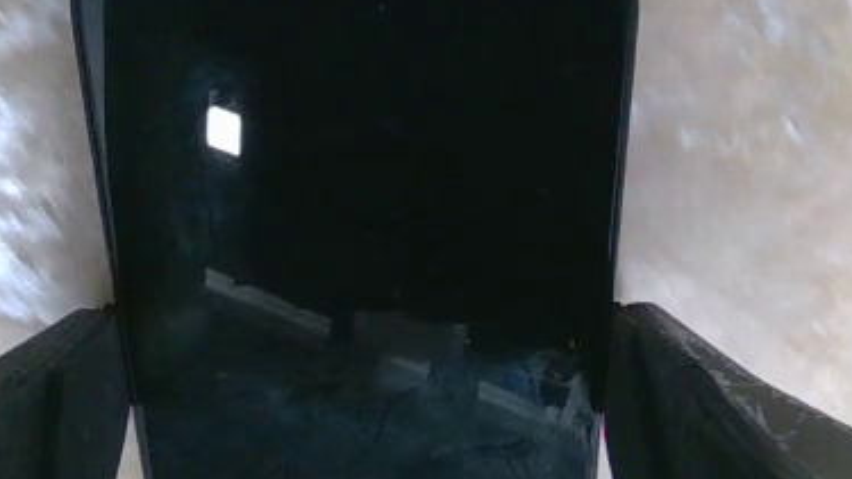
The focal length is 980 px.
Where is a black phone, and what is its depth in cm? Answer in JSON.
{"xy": [357, 60], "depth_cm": 12.8}
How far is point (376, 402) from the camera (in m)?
0.148
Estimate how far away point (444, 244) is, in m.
0.138
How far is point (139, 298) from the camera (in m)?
0.140
